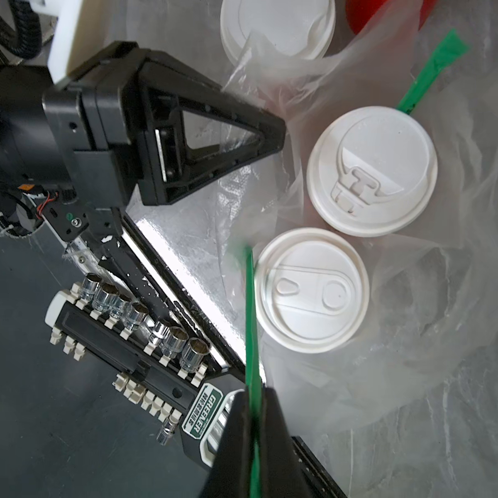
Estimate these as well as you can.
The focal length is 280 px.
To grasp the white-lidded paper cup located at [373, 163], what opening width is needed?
Around 3.5 inches
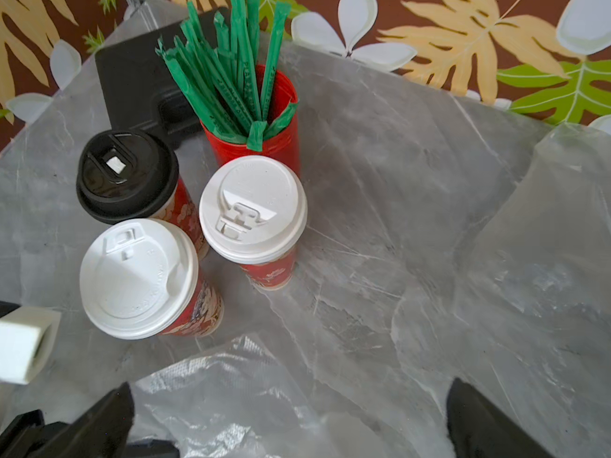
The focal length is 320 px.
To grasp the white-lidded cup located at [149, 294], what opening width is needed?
Around 3.5 inches
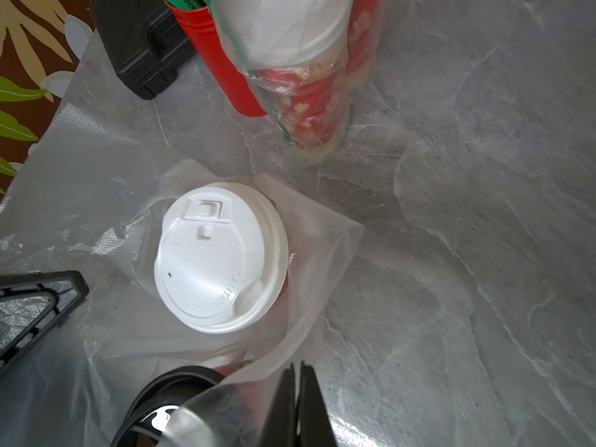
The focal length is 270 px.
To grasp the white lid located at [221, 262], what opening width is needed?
Around 3.2 inches
